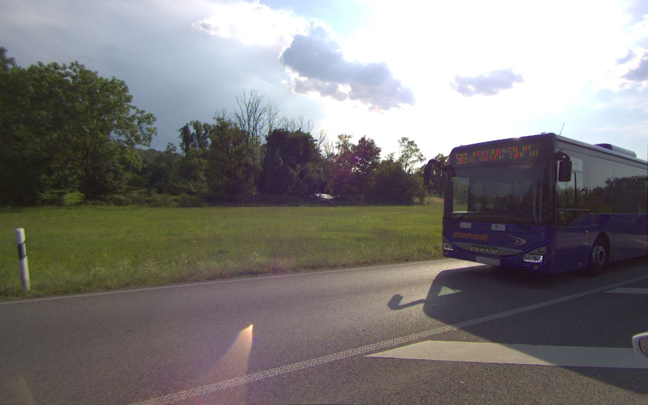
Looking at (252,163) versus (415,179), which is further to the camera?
(415,179)

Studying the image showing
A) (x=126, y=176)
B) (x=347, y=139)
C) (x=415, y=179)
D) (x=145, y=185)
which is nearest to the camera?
(x=126, y=176)

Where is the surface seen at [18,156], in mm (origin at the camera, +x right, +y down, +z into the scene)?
(-26252, -3962, 28355)

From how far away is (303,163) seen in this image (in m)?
53.1

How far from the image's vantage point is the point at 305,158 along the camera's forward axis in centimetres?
5985

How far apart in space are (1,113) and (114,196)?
1462 centimetres

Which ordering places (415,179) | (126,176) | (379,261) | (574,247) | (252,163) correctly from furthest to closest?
(415,179) > (252,163) > (126,176) > (379,261) > (574,247)

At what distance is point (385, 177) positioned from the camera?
64573 mm

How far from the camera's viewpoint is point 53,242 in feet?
37.9

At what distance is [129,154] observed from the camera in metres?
37.7

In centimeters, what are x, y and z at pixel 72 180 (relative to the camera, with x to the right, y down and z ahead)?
(-2542, -237, 3319)

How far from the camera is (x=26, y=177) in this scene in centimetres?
2876

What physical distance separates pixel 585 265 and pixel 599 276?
1.47 m

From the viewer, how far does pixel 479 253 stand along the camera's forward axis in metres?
8.26

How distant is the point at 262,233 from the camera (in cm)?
1462

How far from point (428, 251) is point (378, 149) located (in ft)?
191

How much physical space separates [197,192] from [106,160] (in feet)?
36.7

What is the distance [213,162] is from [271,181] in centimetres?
1370

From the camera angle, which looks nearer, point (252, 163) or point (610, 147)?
point (610, 147)

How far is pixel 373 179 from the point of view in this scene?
68.0 m

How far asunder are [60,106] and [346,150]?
4255 cm

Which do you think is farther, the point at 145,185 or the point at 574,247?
the point at 145,185

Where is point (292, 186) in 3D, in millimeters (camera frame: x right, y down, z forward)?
(-5214, -2737, 50402)
